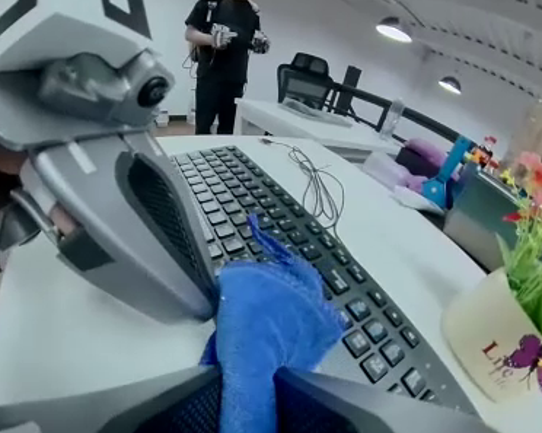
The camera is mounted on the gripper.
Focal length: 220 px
> Do you think the cloth at pixel (260, 375) or the keys at pixel (283, 223) is closer to the camera?
The cloth.
> How much distance separates the camera from pixel (449, 305)? A rough figure will do.
194 millimetres.
> Let me know whether pixel (251, 341) is farther from the camera than 50 millimetres. Reply YES or NO.
YES.
> Depth-wise, pixel (446, 363) or pixel (381, 355): which comes first?
Pixel (381, 355).
> Guess how far pixel (91, 257) is from the lens. A rough figure will do.
64 millimetres.
> I want to know how far pixel (163, 105) is from the camera. A rough figure will do.
2806 millimetres.
> is pixel (292, 320) closer than 40 millimetres to the camera
Reply YES or NO.
NO.
> How far do you reckon the keys at pixel (283, 223) is from the cloth at pixel (260, 375)? A rough figure will do.
141 millimetres.
